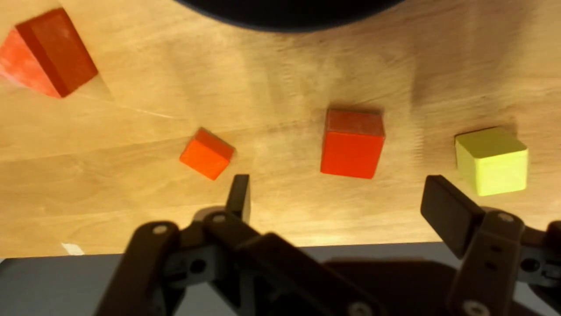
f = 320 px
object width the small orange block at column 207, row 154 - 33 mm
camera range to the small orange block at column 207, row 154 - 245 mm
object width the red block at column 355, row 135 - 38 mm
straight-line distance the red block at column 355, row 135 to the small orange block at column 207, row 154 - 112 mm
